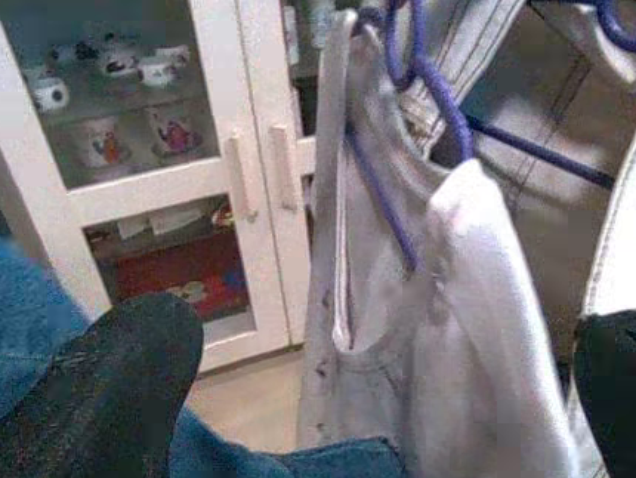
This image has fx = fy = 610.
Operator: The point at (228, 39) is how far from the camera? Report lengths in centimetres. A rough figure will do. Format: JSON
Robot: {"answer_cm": 87}
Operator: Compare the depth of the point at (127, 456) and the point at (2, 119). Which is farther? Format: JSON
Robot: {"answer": "point at (2, 119)"}
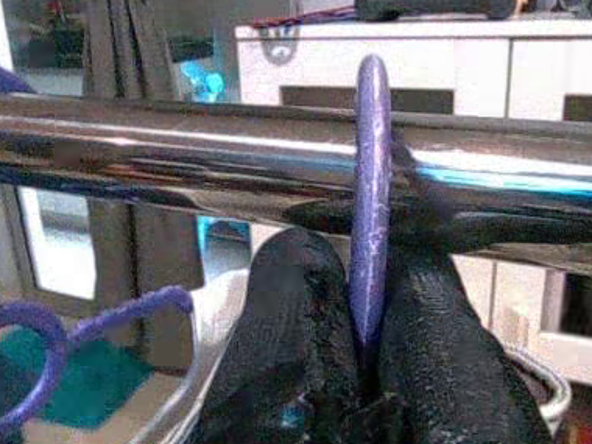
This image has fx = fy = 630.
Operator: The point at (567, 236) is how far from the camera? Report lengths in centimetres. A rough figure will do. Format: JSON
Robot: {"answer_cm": 9}
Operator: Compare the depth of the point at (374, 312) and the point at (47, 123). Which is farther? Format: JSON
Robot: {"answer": "point at (47, 123)"}
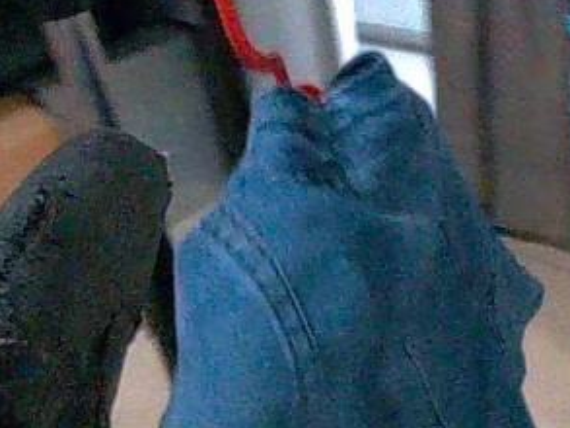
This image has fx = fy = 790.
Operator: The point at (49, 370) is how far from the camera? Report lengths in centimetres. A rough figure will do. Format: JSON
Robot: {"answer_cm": 7}
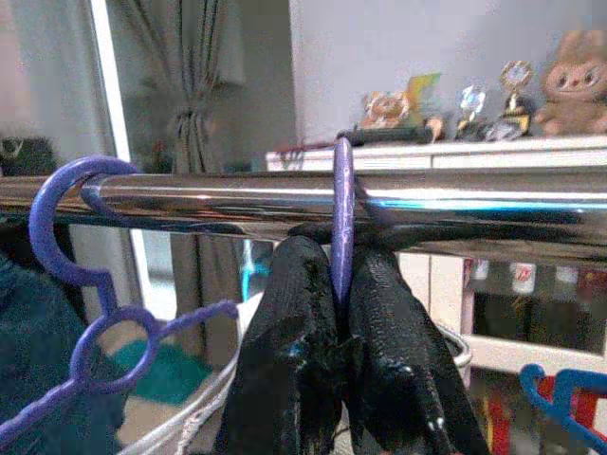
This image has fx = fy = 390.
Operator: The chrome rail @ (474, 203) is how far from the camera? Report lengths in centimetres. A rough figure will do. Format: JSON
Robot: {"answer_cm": 9}
